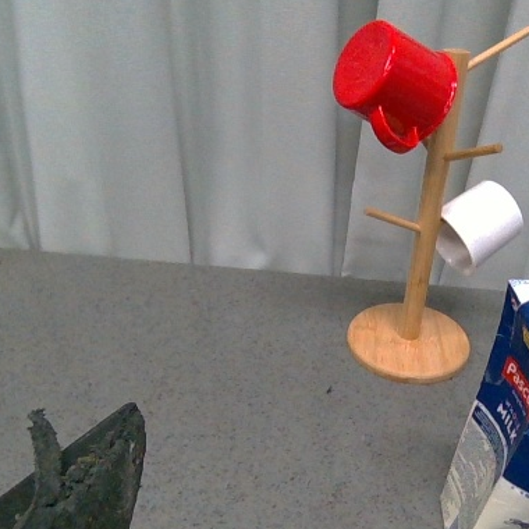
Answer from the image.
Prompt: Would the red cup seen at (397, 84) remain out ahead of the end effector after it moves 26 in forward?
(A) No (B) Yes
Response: (A) No

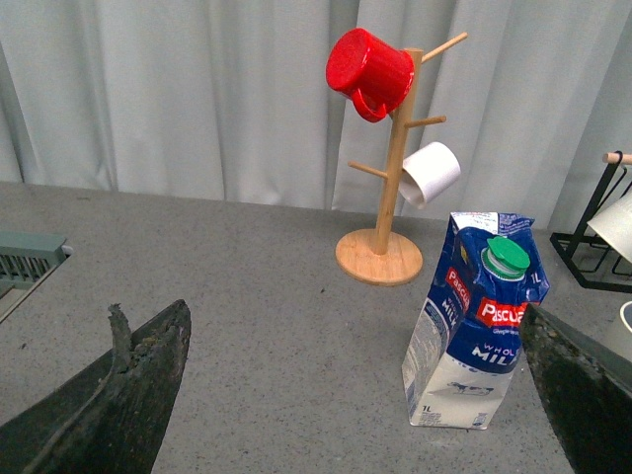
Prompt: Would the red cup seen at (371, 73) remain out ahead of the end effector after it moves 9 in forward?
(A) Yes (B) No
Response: (A) Yes

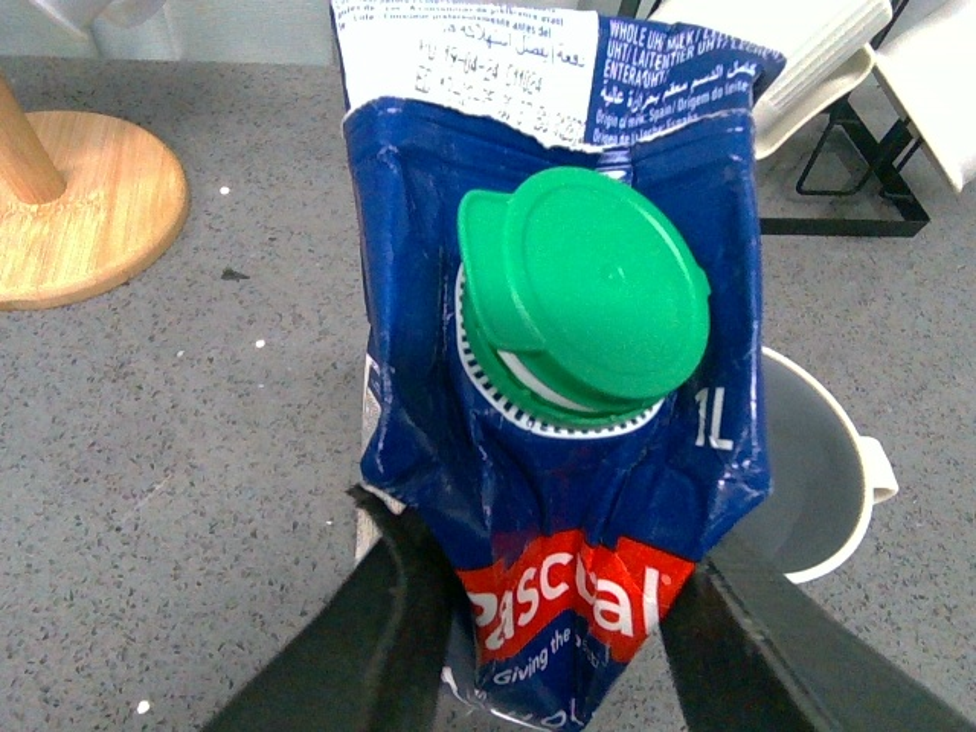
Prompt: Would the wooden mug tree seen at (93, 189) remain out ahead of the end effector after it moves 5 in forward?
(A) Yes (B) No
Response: (A) Yes

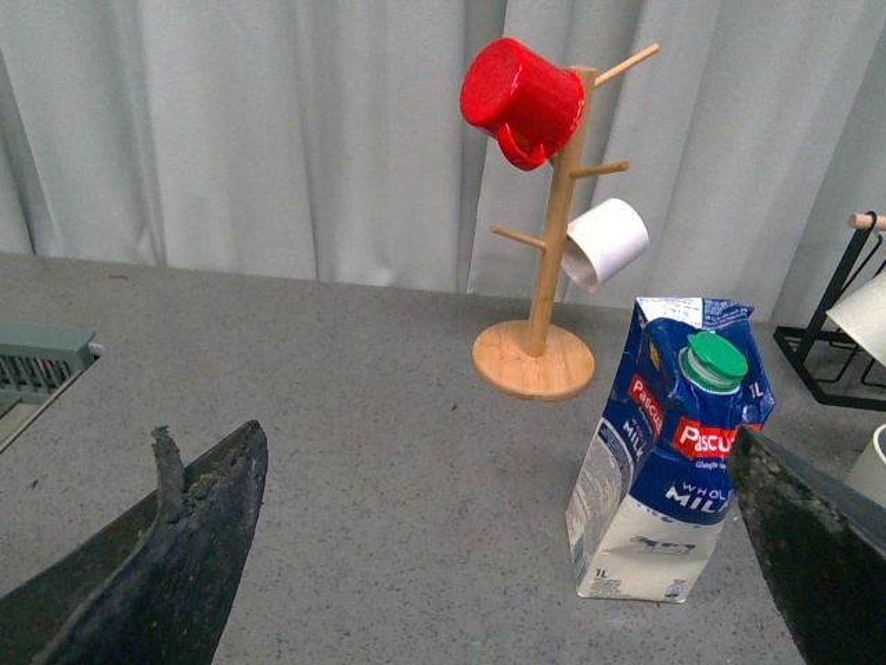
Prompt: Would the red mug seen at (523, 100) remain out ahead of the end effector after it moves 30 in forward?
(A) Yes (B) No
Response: (B) No

